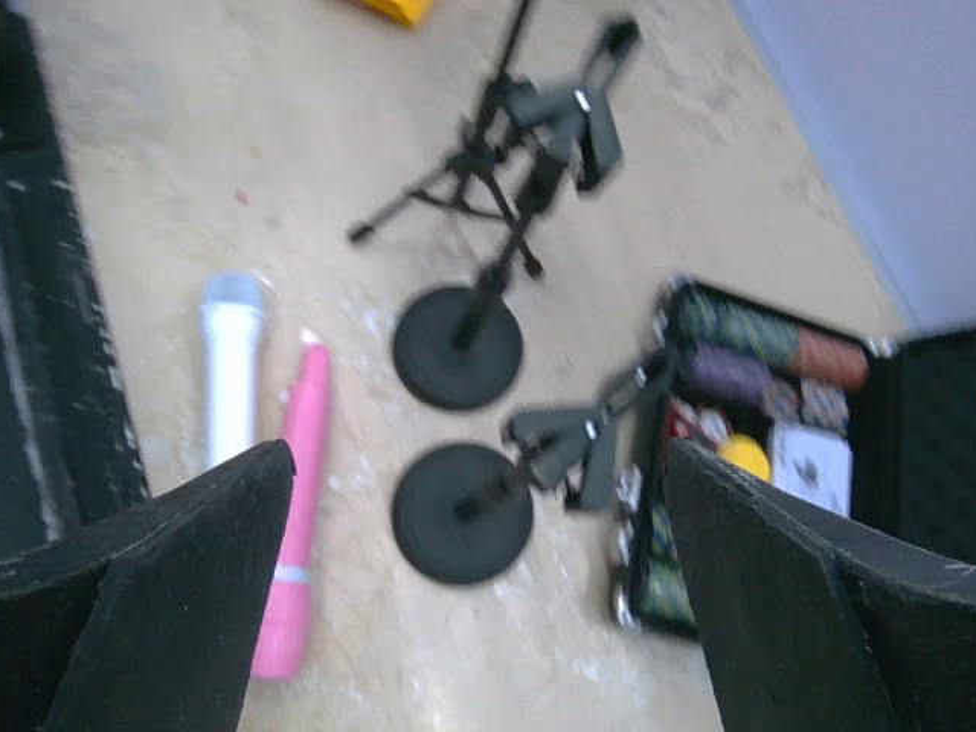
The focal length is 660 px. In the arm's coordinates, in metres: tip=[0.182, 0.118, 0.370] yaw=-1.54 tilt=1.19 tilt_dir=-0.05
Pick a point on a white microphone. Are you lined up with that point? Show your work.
White microphone: at (234, 313)
Spot straight below the gripper: (378, 589)
Offset right in the picture ≈ -0.116 m
Offset up in the picture ≈ 0.186 m
Picture right, in the arm's axes = (cos(yaw), sin(yaw)) = (cos(-1.54), sin(-1.54)) = (0.031, -1.000)
Picture up, in the arm's axes = (-sin(yaw), cos(yaw)) = (1.000, 0.031)
Move = offset right · picture right + offset up · picture up = -0.116 · (0.031, -1.000) + 0.186 · (1.000, 0.031) = (0.182, 0.122) m
Target = tip + move = (0.182, 0.118) + (0.182, 0.122) = (0.364, 0.240) m
Length of the move = √(0.182² + 0.122²) = 0.219 m
Lined up (within 0.02 m)? 0.219 ≥ 0.02, so no
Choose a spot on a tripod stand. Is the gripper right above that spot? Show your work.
Tripod stand: at (458, 339)
Spot straight below the gripper: (378, 589)
Offset right in the picture ≈ 0.050 m
Offset up in the picture ≈ 0.185 m
Picture right, in the arm's axes = (cos(yaw), sin(yaw)) = (cos(-1.54), sin(-1.54)) = (0.031, -1.000)
Picture up, in the arm's axes = (-sin(yaw), cos(yaw)) = (1.000, 0.031)
Move = offset right · picture right + offset up · picture up = 0.050 · (0.031, -1.000) + 0.185 · (1.000, 0.031) = (0.187, -0.044) m
Target = tip + move = (0.182, 0.118) + (0.187, -0.044) = (0.369, 0.074) m
Length of the move = √(0.187² + (-0.044)²) = 0.192 m
Lined up (within 0.02 m)? 0.192 ≥ 0.02, so no
